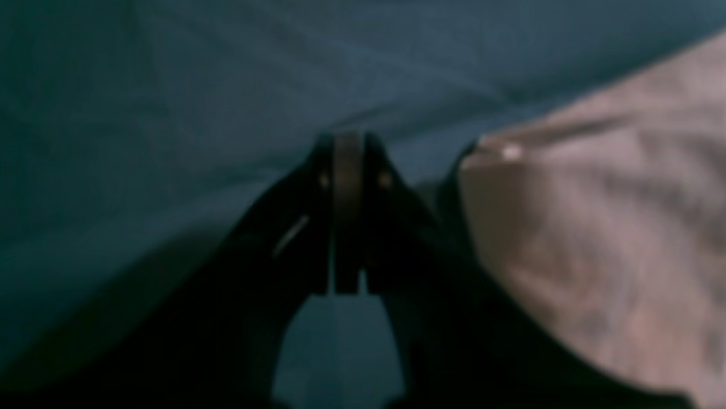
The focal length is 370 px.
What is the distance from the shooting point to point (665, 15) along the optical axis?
162 millimetres

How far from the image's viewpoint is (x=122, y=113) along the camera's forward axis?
0.143 metres

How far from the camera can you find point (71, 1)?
0.135 meters

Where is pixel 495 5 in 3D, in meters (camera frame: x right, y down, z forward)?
(0.054, -0.082, 0.153)

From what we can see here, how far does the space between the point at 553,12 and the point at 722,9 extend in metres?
0.080

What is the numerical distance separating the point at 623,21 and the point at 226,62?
0.168 metres

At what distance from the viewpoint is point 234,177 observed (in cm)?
15.2

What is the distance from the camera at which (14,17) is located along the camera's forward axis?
133 millimetres

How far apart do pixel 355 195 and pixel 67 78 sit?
0.131 m

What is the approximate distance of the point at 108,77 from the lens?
140 mm

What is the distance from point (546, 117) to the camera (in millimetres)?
162

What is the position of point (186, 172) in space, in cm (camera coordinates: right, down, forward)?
(-7.2, -1.3, 14.9)

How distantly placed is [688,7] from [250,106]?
7.62 inches

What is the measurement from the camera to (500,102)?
0.159m

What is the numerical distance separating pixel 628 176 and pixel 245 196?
0.152m

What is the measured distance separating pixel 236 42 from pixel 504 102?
11.3 centimetres

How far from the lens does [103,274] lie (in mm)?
152

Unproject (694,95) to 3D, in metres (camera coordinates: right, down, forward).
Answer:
(0.140, -0.046, 0.160)
